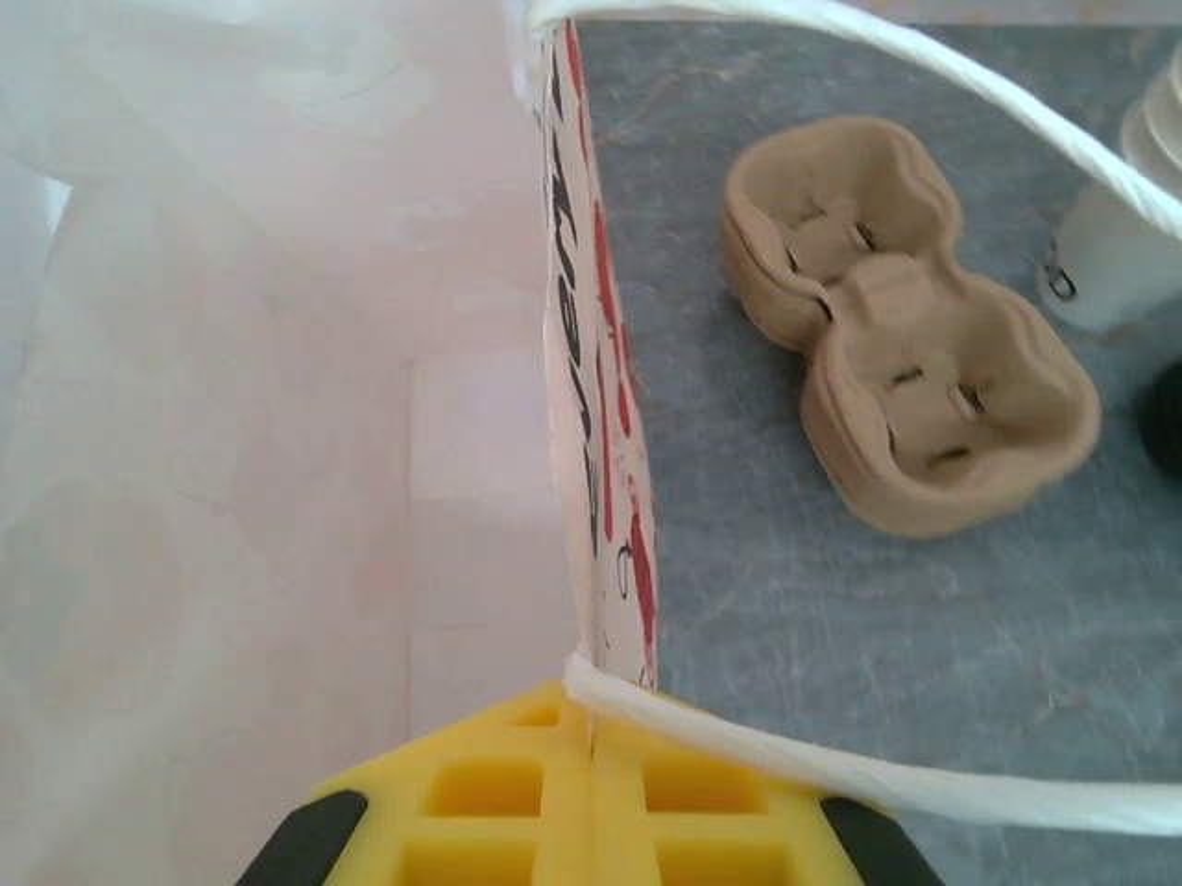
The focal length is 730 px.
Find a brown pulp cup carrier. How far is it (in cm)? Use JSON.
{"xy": [950, 405], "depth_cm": 35.1}
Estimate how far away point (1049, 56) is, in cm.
50.0
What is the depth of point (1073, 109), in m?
0.482
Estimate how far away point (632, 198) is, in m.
0.486
